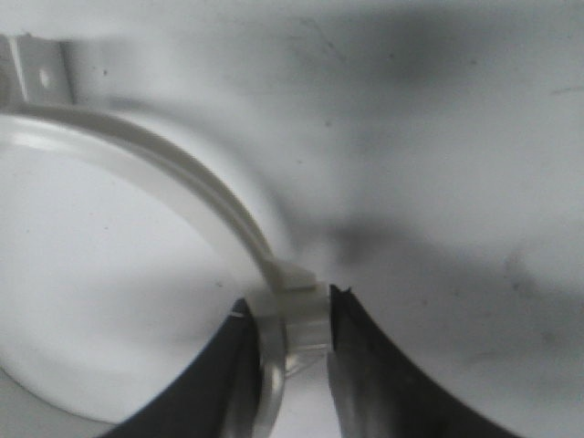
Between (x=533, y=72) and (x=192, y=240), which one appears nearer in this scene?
(x=533, y=72)

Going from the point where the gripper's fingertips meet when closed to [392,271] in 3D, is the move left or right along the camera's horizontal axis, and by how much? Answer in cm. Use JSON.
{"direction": "right", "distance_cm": 2.9}

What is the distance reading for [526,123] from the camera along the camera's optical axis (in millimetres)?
127

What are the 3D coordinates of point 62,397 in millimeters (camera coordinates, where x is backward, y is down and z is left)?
(-161, 67, 80)

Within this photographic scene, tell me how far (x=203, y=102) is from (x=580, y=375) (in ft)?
0.476

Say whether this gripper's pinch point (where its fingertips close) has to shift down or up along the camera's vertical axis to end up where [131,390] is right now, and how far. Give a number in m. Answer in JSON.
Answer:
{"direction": "down", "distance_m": 0.032}

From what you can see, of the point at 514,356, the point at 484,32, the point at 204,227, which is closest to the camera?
the point at 204,227

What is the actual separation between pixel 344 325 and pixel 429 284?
5.4 cm

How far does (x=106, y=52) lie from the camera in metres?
0.132

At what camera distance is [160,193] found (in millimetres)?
95

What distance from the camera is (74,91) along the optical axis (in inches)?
5.33

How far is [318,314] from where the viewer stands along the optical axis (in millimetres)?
105

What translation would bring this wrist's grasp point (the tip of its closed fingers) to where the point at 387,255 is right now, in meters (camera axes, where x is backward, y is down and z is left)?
(-0.023, -0.018, -0.027)

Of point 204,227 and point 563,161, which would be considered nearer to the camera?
point 204,227

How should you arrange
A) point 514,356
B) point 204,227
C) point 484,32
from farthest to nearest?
1. point 514,356
2. point 484,32
3. point 204,227

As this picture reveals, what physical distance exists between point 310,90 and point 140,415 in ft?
0.309

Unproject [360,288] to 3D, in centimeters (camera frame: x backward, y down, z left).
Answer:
(-14.3, 2.5, -2.3)

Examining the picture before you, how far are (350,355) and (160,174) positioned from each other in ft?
0.174

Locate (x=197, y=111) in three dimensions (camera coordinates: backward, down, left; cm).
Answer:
(-13.4, -2.9, 2.7)

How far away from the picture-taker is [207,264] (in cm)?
14.6

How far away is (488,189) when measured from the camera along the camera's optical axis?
13.2 cm

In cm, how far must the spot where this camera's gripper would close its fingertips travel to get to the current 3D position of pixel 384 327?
4.0

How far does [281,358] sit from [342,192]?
5.3 cm

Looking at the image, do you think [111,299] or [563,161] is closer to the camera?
[563,161]

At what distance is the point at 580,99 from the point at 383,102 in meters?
0.053

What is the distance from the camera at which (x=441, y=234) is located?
0.136m

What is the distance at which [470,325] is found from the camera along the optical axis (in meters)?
0.142
